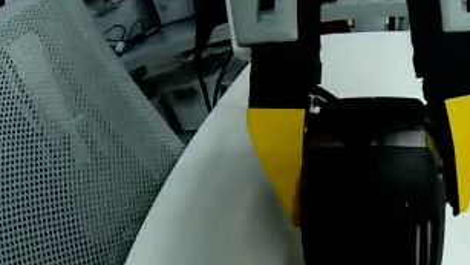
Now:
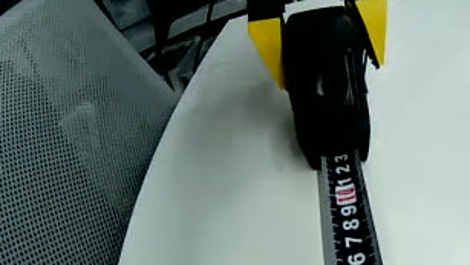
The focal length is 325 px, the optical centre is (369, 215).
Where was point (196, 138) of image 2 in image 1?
[185, 227]
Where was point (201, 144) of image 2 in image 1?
[189, 241]
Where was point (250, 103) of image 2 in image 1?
[261, 187]
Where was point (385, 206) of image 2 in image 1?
out of view
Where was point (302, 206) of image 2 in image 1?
out of view
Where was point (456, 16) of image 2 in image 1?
out of view
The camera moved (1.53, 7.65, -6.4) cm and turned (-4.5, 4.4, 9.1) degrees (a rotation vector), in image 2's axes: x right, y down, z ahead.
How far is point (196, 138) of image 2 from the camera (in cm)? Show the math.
Match in image 1: (185, 227)
Lens distortion: too large to triangulate
Estimated depth: about 23.6 cm
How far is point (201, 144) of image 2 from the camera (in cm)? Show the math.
Match in image 1: (189, 241)
Lens distortion: too large to triangulate
Estimated depth: about 23.0 cm
